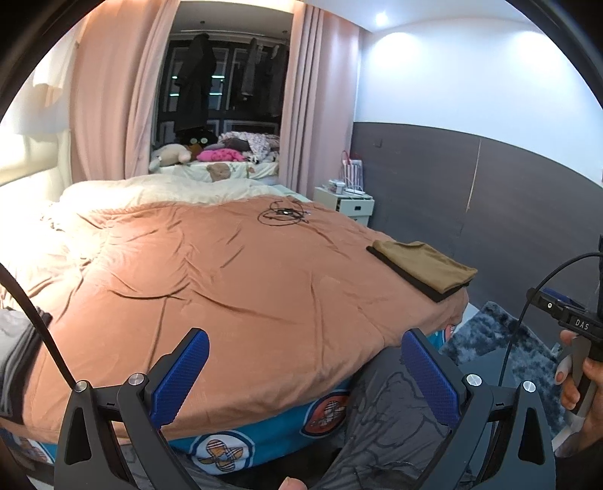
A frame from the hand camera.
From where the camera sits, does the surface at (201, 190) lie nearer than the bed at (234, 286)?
no
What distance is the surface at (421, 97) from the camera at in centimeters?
129.1 centimeters
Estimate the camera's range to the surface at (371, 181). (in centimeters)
195.5 centimeters
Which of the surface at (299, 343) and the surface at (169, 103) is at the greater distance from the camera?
the surface at (169, 103)
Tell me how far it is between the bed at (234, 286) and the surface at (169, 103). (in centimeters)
234.6 centimeters
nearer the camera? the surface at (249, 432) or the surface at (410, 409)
the surface at (410, 409)
